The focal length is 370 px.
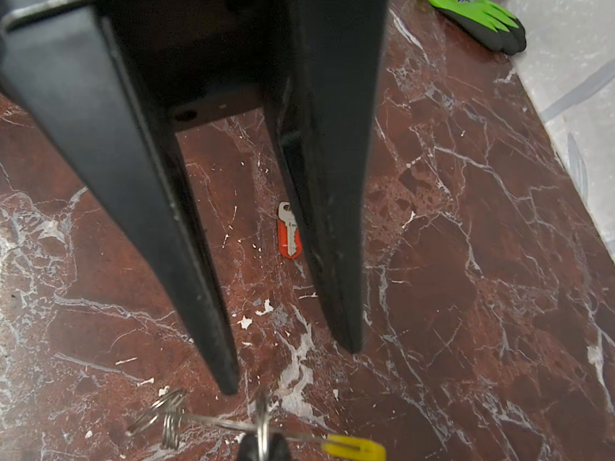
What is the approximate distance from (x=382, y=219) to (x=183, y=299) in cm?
35.2

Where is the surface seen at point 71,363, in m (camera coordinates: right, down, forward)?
(-0.173, 0.091, 0.248)

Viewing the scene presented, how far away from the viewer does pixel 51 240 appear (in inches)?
10.76

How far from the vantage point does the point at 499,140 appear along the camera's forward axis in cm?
54.1

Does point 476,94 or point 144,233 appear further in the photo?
point 476,94

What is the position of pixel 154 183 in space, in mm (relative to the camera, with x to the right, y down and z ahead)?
(-30, -8, 68)

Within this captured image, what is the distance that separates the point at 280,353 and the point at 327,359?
0.140 ft

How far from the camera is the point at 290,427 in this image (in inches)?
11.46

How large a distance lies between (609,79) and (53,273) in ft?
2.301

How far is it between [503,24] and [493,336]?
0.465 metres

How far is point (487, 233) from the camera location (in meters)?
0.462

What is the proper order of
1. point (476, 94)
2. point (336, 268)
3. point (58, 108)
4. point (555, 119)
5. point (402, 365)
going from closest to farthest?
point (58, 108) → point (336, 268) → point (402, 365) → point (476, 94) → point (555, 119)

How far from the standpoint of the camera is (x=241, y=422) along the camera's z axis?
273mm

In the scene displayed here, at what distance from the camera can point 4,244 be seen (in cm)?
25.9

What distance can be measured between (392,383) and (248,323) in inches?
5.50

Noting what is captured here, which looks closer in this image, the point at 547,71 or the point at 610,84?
the point at 610,84

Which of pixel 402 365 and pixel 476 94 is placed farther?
pixel 476 94

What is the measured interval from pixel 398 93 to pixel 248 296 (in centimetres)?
33.2

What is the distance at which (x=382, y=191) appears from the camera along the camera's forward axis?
0.427 m

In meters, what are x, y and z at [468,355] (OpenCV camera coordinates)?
(0.153, 0.115, 0.383)

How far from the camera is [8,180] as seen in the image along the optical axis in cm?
27.8

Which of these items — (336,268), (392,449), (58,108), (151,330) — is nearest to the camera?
(58,108)

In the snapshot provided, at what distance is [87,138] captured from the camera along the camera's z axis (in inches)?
2.47
